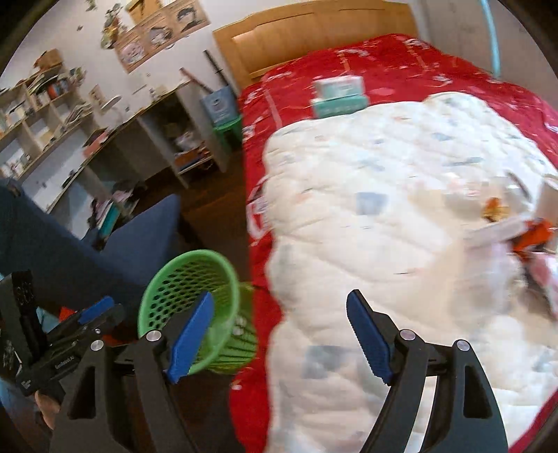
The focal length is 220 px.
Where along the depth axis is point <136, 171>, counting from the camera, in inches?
74.2 inches
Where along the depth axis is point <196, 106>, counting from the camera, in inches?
51.8 inches
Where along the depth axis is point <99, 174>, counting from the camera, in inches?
59.8 inches
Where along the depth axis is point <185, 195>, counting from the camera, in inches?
62.7 inches
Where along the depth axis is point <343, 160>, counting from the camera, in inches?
13.2 inches
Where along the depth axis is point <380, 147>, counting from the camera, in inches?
13.5 inches
